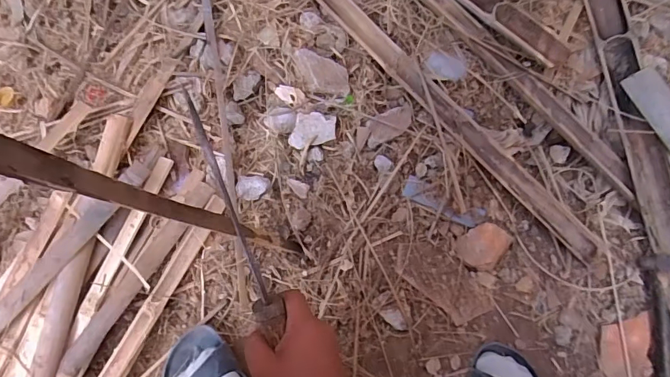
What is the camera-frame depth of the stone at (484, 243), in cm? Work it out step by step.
Edges: (497, 225), (465, 264)
True span across the line of sight ~ 7.8 cm
Span in the image = sqrt((497 - 465)**2 + (264 - 225)**2) = 50 px
Focal length ~ 430 px
Distance from the camera = focal length * true span / span in the image = 430 * 7.8 / 50 = 67.1 cm
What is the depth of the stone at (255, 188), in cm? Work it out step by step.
Edges: (235, 186), (270, 186)
True span across the line of sight ~ 5.5 cm
Span in the image = 270 - 235 = 35 px
Distance from the camera = focal length * true span / span in the image = 430 * 5.5 / 35 = 67.6 cm
